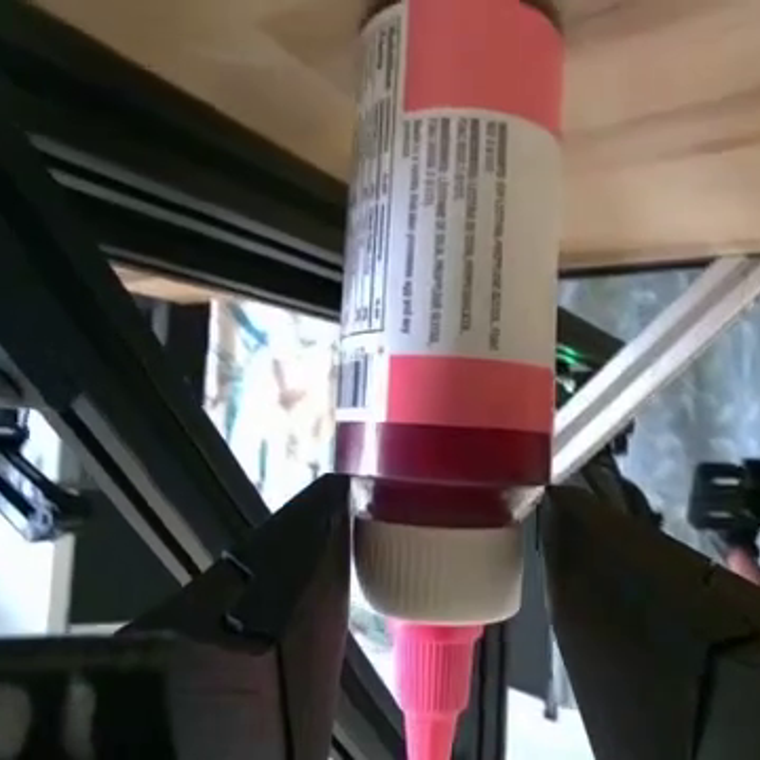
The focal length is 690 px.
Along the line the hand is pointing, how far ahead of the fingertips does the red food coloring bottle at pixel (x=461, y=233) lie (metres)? 0.007 metres
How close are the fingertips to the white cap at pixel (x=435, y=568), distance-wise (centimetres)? 1.3 centimetres
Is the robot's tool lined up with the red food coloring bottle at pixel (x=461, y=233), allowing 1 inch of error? No
